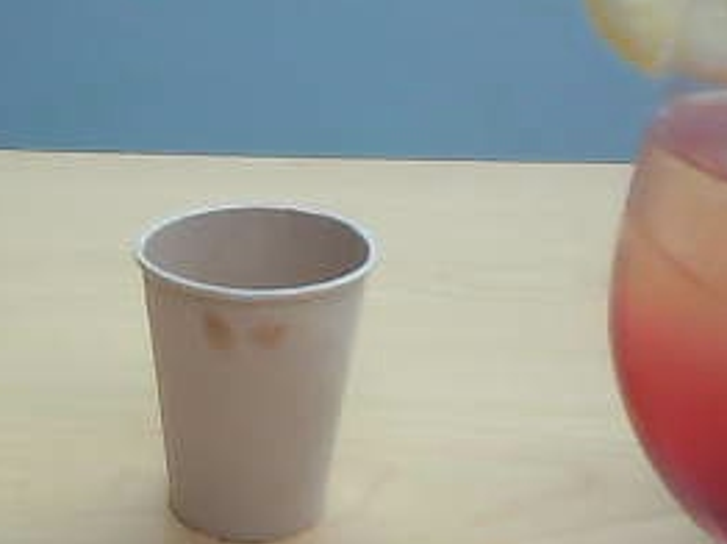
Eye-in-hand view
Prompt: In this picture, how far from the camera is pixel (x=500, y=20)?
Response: about 779 millimeters

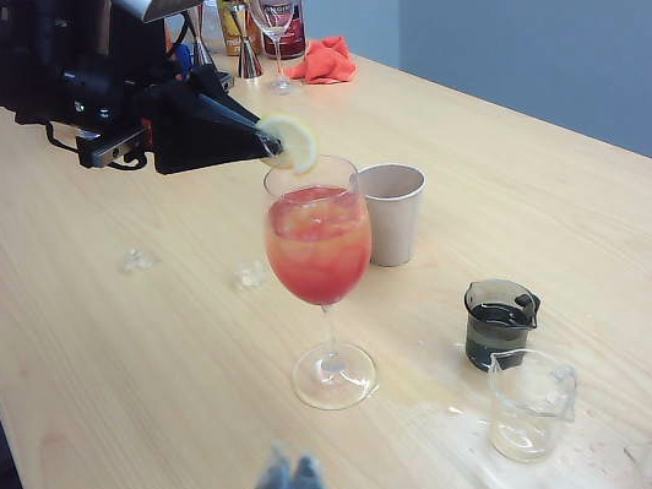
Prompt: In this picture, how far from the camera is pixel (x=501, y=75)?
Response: about 1785 millimeters

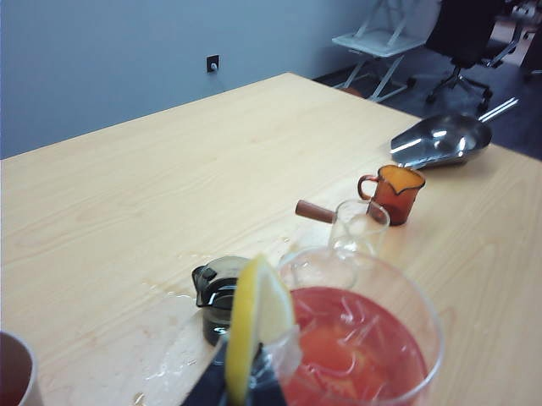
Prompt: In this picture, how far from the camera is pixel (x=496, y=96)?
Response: about 3260 millimeters

